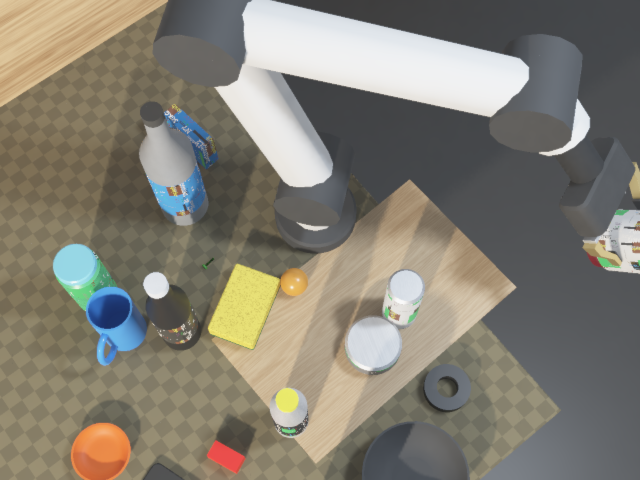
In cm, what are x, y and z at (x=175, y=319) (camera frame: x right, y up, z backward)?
(-19.8, -10.9, -123.6)

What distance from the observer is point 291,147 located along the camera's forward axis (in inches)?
46.11

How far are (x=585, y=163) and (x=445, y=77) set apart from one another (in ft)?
0.78

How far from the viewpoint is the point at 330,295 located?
139.9 centimetres

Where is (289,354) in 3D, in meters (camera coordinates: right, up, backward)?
(-0.046, -0.173, -1.365)

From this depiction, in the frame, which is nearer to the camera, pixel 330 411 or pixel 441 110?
pixel 330 411

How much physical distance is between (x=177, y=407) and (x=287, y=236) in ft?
1.01

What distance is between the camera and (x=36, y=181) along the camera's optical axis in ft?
4.83

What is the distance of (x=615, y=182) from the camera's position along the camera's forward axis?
117.9 centimetres

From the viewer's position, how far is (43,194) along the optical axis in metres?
1.46

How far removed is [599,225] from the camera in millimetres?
1165

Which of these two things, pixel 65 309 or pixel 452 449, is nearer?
pixel 452 449

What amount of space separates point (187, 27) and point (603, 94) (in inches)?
74.57

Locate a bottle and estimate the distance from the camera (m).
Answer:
[171, 168], 1.263 m

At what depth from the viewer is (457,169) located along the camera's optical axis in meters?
2.48

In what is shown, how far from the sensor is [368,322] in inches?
53.01

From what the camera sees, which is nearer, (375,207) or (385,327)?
(385,327)

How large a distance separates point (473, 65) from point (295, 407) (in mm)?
491

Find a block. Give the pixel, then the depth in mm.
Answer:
[226, 457], 1288 mm
